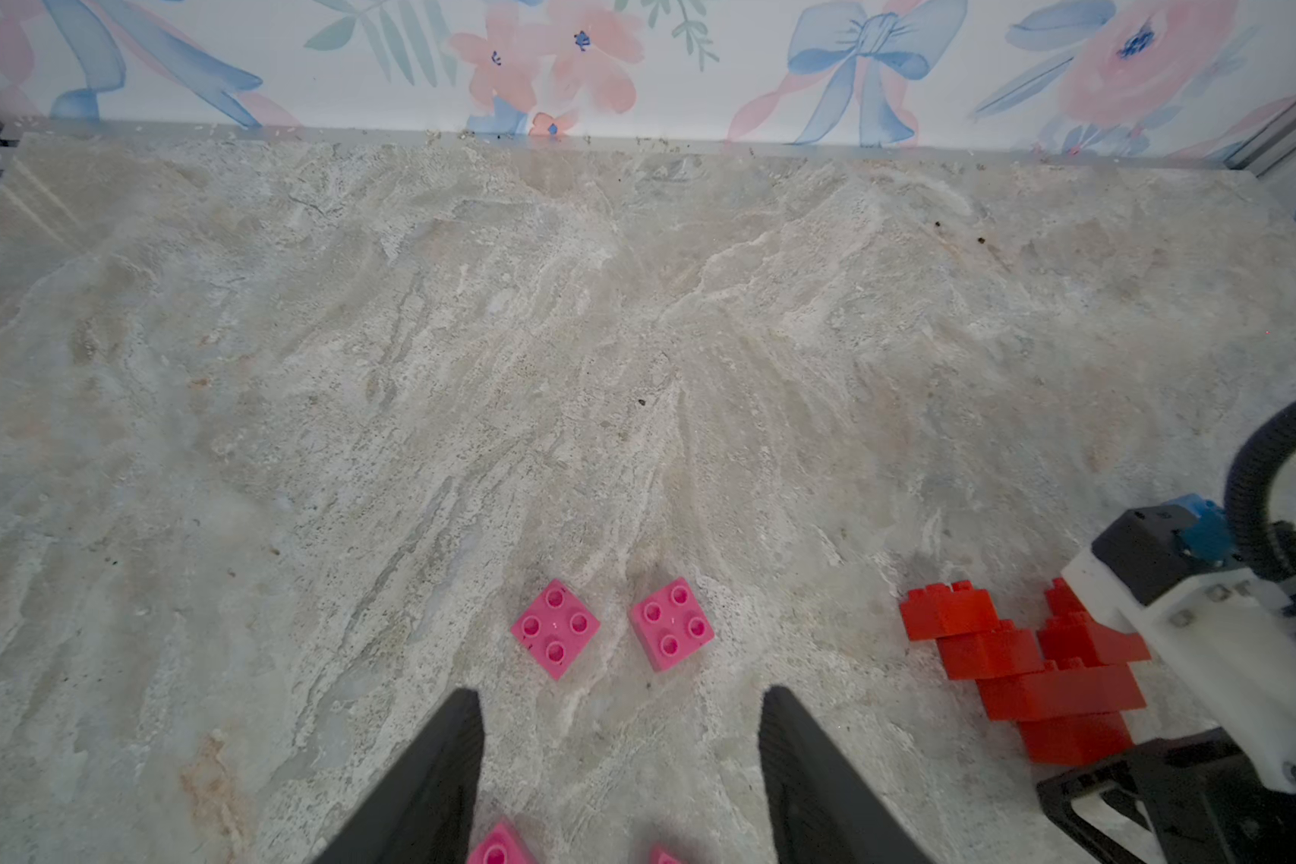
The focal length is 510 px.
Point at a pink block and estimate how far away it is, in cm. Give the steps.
Position in the image: (671, 625)
Edges: (640, 641), (701, 608)
Size in pixels = √((701 − 640)² + (641 − 608)²) = 69 px
Actual size ≈ 3.4 cm
Depth = focal length × actual size / size in pixels = 510 × 3.4 / 69 = 25.1 cm
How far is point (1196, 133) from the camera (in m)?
0.54
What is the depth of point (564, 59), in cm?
39.8
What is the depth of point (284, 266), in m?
0.34
